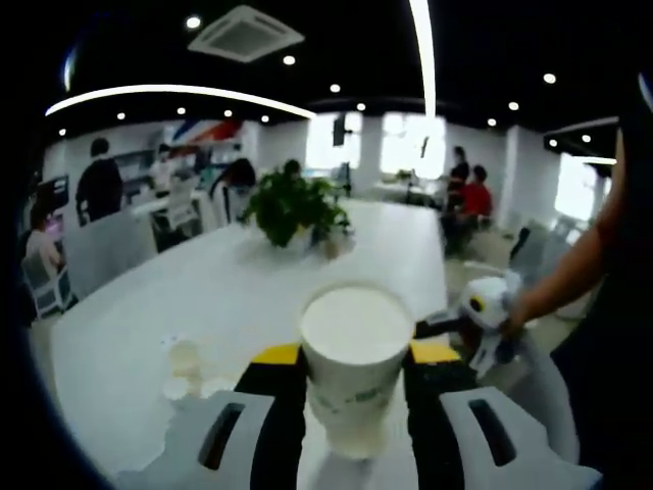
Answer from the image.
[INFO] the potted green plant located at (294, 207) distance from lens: 2.3 ft
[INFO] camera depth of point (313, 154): 17.9 ft
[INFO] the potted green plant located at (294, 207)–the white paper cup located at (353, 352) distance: 2.2 ft
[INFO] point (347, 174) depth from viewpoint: 7.2 ft
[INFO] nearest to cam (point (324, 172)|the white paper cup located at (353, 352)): The white paper cup located at (353, 352)
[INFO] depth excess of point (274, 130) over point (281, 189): 15.7 ft
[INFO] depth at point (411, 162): 16.0 ft
